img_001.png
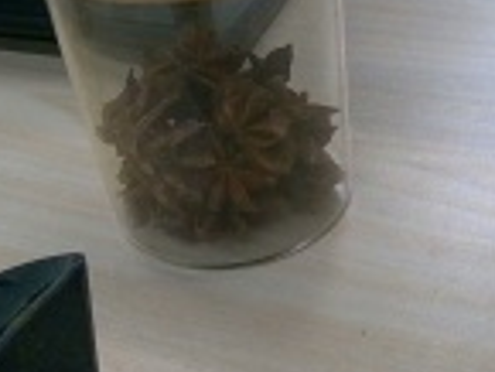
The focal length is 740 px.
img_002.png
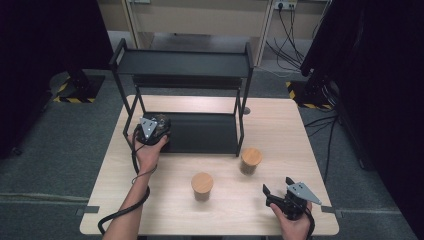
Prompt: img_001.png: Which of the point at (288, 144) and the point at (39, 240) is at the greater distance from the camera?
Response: The point at (39, 240)

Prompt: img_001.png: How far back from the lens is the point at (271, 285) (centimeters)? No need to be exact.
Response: 18 centimeters

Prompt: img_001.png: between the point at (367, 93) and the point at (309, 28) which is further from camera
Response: The point at (367, 93)

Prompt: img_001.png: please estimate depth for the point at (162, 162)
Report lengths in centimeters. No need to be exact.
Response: 17 centimeters

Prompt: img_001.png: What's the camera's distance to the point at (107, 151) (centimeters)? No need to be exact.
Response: 18 centimeters

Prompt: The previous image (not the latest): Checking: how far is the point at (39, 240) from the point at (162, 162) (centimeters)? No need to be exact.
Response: 5 centimeters

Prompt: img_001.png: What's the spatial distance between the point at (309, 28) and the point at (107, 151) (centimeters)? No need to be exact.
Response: 6 centimeters

